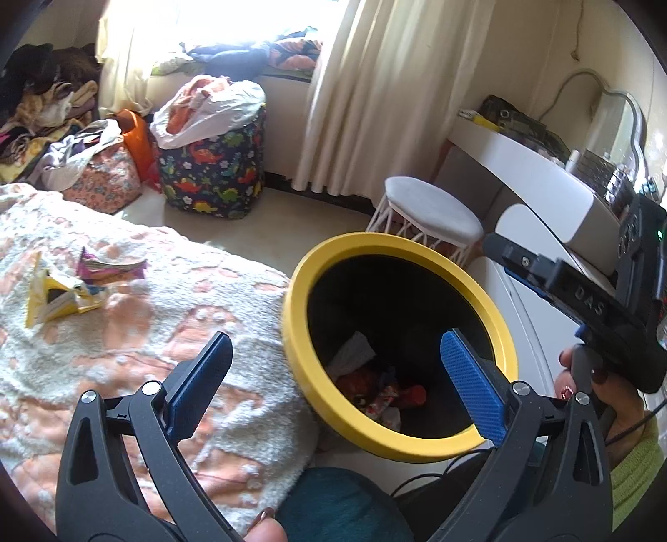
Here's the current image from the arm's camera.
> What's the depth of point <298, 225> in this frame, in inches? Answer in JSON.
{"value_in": 48.1}
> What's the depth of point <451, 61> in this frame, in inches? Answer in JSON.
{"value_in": 30.2}
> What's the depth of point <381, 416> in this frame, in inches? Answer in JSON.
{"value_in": 12.9}
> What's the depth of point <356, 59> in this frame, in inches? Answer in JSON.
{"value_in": 32.4}
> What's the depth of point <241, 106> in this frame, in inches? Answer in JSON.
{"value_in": 31.4}
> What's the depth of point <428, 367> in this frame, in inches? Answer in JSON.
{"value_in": 14.3}
